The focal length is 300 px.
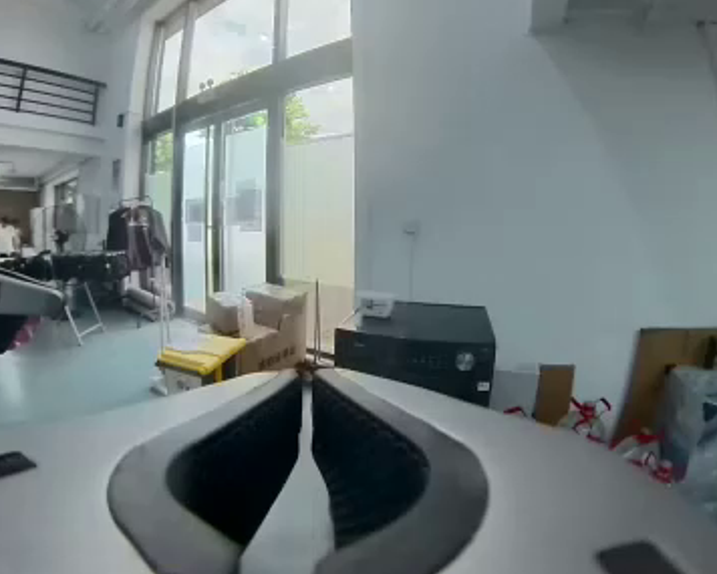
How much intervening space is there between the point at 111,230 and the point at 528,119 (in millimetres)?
4362

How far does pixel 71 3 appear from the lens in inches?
88.12

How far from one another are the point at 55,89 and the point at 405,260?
567.0cm

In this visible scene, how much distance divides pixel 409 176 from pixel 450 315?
89.4cm

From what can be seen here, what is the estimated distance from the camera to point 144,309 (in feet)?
11.100

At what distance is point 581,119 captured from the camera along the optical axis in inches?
52.30

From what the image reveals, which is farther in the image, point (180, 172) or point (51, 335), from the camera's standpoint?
point (180, 172)

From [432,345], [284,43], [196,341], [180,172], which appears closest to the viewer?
[432,345]

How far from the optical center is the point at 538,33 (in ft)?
4.176

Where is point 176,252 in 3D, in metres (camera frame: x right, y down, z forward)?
(-2.253, -0.354, 3.358)

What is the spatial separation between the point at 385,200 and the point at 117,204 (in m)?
3.983

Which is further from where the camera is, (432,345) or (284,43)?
(284,43)

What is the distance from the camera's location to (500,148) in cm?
154.0

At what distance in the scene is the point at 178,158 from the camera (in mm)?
3095

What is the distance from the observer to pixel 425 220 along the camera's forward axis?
1804 mm

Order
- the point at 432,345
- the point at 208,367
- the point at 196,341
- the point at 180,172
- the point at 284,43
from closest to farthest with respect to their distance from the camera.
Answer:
the point at 432,345
the point at 208,367
the point at 196,341
the point at 284,43
the point at 180,172

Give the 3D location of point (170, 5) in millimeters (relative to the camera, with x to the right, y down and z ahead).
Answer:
(-2702, -4065, 2704)

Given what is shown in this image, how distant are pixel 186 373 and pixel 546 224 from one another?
80.23 inches

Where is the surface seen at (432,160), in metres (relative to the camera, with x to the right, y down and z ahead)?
(0.458, -0.739, 1.709)

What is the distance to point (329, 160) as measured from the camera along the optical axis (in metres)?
2.314

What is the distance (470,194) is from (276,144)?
1.773 meters

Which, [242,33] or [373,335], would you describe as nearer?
[373,335]

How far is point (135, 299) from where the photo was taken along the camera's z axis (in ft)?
11.544
